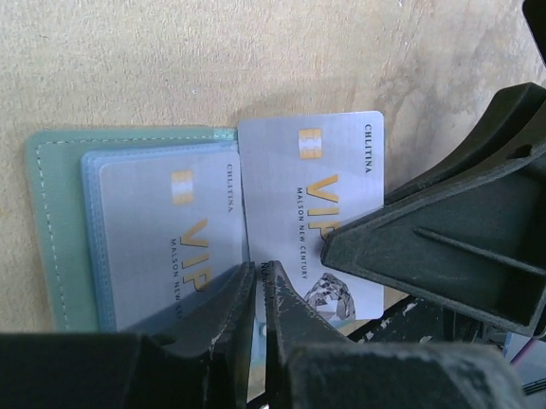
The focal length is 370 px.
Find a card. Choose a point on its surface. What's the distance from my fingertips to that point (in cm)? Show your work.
Where the fingertips would meet: pixel (260, 269), depth: about 14.8 cm
Card: pixel (165, 204), depth: about 11.9 cm
Forward = object depth - fingertip depth = 11.9 - 14.8 = -2.9 cm
Right of the fingertips: about -2.9 cm
Down from the fingertips: about -2.6 cm
Straight-line distance = sqrt(forward^2 + right^2 + down^2) = sqrt((-2.9)^2 + (-2.9)^2 + (-2.6)^2) = 4.9 cm
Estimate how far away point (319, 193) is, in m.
0.140
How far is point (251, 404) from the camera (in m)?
0.169
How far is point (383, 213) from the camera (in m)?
0.137
